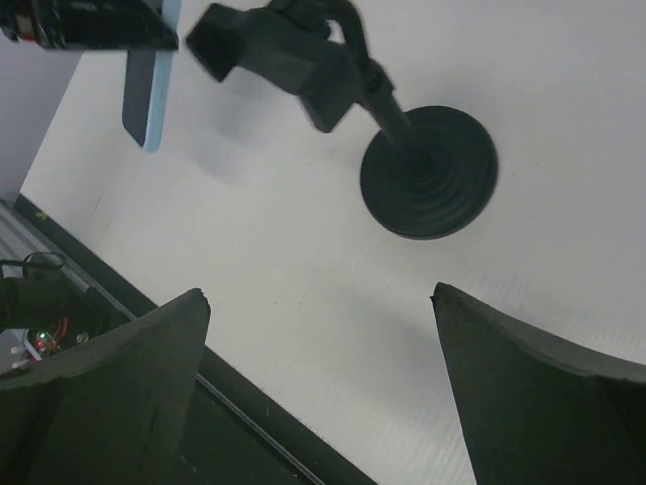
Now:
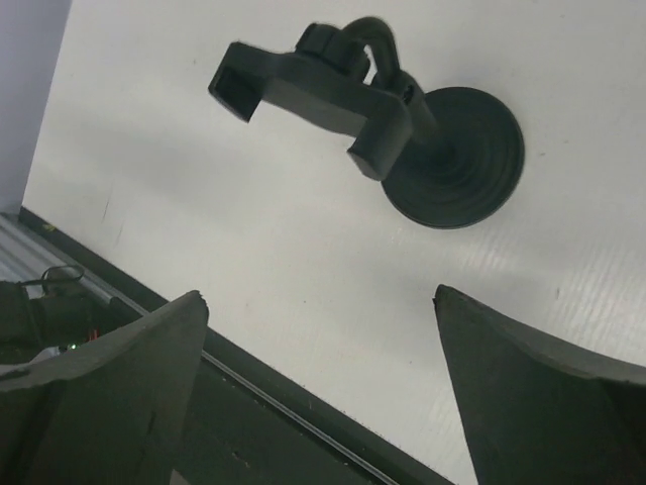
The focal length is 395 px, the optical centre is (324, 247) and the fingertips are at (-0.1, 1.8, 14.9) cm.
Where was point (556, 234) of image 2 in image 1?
[523, 252]
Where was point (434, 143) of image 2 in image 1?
[408, 147]
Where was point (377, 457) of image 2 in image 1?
[327, 472]
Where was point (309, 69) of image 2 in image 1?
[272, 22]
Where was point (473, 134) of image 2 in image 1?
[450, 150]
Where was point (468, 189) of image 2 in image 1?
[442, 200]
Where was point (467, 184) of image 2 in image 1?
[441, 196]
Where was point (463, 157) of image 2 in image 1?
[438, 169]
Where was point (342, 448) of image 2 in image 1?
[293, 459]
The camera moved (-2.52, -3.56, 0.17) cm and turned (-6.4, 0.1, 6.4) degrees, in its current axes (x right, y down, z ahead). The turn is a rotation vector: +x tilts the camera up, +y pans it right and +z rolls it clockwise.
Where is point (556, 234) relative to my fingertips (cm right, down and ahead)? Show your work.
In image 1: (523, 252)
Lens distortion: small
Corrected for the turn = (523, 252) rotated by (6.4, -0.1, -6.4) degrees = (521, 185)
Shift in y = 185 - 234 = -49 px
Pixels from centre = 185 - 247 = -62 px
Depth = (focal length * move down - pixels from centre * move ahead) / shift = (395 * (-3.56) - (-62) * 0.17) / (-49) = (-1406.2 - (-10.54)) / (-49) = -1395.66 / (-49) = 28.5 cm
Right of the camera ~ 16.9 cm
Down from the camera ~ -1.0 cm
Offset = (right, down, depth) - fingertips = (16.9, -1.0, 28.5) - (-0.1, 1.8, 14.9) = (17.0, -2.8, 13.6) cm
Between the fingers? no
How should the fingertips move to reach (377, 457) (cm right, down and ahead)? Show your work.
In image 1: (327, 472)
Lens distortion: small
Corrected for the turn = (327, 472) rotated by (6.4, -0.1, -6.4) degrees = (347, 415)
Shift in y = 415 - 457 = -42 px
Pixels from centre = 415 - 247 = 168 px
Depth = (focal length * move down - pixels from centre * move ahead) / shift = (395 * (-3.56) - 168 * 0.17) / (-42) = (-1406.2 - 28.56) / (-42) = -1434.76 / (-42) = 34.2 cm
Right of the camera = (x - centre x) * depth / focal length = (377 - 324) * 34.2 / 395 = 4.6 cm
Down from the camera = (y - centre y) * depth / focal length = (457 - 247) * 34.2 / 395 = 18.2 cm
Offset = (right, down, depth) - fingertips = (4.6, 18.2, 34.2) - (-0.1, 1.8, 14.9) = (4.7, 16.4, 19.3) cm
Between the fingers? no
